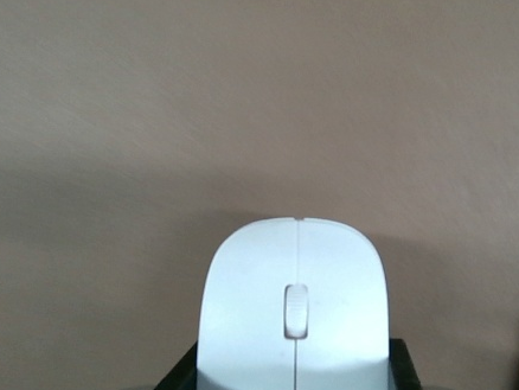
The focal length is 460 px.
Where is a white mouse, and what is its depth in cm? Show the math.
Location: (293, 343)
Edge pixels: (198, 350), (388, 350)
Span in pixels = 388 - 198 = 190 px
Physical span ≈ 5.3 cm
Depth = focal length × physical span / span in pixels = 460 × 5.3 / 190 = 12.8 cm
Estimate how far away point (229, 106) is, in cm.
18.7
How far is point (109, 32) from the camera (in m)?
0.189
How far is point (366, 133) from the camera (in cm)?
18.5
